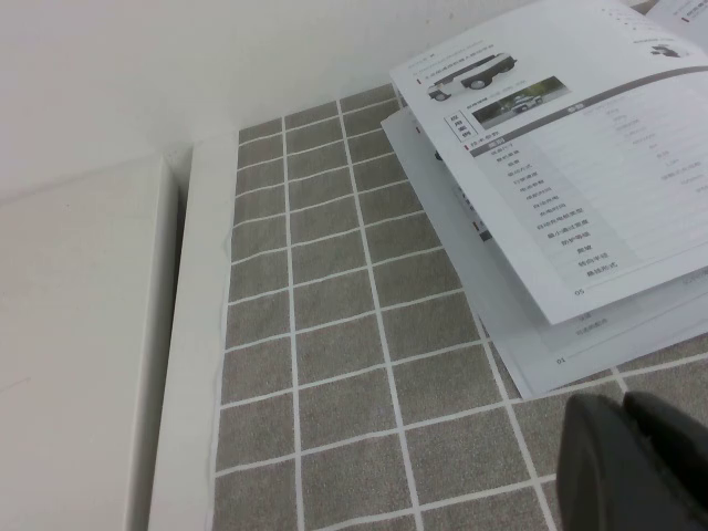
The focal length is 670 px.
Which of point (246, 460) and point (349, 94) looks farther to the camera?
point (349, 94)

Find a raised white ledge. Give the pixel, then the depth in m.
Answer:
(79, 331), 0.438 m

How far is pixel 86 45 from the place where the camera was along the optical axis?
19.89 inches

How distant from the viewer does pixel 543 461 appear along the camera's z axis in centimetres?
27.9

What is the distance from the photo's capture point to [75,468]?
1.155 feet

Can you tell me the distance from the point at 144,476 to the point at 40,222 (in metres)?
0.305

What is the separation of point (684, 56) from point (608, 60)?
0.044 metres

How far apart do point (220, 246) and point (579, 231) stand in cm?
24.1

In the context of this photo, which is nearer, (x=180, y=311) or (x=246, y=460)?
(x=246, y=460)

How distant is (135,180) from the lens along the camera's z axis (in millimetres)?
571

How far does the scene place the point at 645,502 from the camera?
77 millimetres

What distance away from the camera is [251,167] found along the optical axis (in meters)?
0.536

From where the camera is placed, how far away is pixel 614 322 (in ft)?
1.021

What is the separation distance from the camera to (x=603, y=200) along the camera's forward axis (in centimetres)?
35.7

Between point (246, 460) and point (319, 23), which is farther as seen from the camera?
point (319, 23)

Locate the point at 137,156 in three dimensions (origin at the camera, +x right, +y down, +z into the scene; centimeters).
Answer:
(-18.1, -10.1, 57.4)

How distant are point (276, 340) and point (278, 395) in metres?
0.041

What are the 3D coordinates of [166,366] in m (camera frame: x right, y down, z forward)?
(-0.112, 0.056, 0.411)
